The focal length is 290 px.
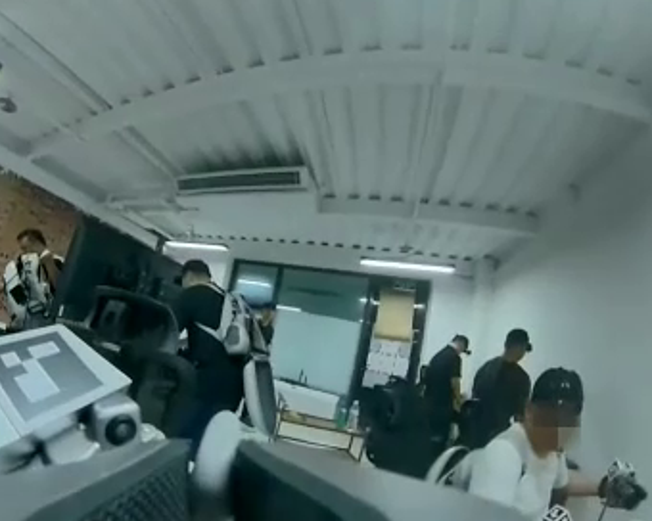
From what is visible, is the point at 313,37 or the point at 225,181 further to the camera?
the point at 225,181

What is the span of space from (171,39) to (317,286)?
411.5cm

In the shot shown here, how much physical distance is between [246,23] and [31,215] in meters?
3.51

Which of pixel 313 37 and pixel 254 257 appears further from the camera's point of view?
pixel 254 257

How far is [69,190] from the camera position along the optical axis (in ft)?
9.78

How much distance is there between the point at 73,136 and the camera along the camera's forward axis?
207.6cm

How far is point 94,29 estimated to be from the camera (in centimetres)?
127.5

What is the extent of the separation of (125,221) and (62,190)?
3.873 ft

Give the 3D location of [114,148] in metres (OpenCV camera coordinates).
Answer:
(-2.281, -1.377, 2.578)

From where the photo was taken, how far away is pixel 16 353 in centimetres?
9.2

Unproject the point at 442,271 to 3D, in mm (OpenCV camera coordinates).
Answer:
(1562, 124, 4054)

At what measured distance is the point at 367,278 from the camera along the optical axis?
499.5 centimetres

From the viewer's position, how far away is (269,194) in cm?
288.8

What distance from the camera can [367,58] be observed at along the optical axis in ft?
5.57

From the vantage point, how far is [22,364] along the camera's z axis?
9.0 centimetres

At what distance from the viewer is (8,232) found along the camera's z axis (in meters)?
2.10

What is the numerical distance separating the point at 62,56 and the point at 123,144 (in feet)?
4.12

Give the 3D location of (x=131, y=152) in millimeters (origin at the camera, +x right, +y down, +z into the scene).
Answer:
(-2105, -1324, 2686)

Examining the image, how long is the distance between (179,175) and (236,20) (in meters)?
2.21

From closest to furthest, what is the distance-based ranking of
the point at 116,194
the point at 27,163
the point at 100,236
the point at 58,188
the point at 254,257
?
the point at 100,236, the point at 27,163, the point at 58,188, the point at 116,194, the point at 254,257

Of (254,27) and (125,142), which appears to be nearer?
(254,27)

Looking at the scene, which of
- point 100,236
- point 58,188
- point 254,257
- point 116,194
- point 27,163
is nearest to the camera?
point 100,236

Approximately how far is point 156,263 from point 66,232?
2571mm
